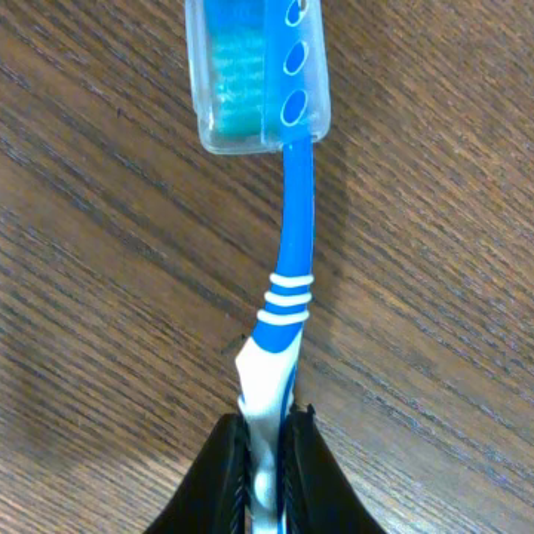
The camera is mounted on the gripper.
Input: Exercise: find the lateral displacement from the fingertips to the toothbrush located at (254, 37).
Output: Just about 0.002 meters to the left.
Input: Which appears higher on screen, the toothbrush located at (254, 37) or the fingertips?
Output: The toothbrush located at (254, 37) is higher in the photo.
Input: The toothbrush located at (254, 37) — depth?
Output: Looks like 0.083 meters.
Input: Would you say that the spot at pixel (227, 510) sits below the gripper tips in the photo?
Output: Yes.
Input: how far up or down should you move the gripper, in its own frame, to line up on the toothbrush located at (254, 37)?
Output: That's 0.071 meters up, gripper frame.
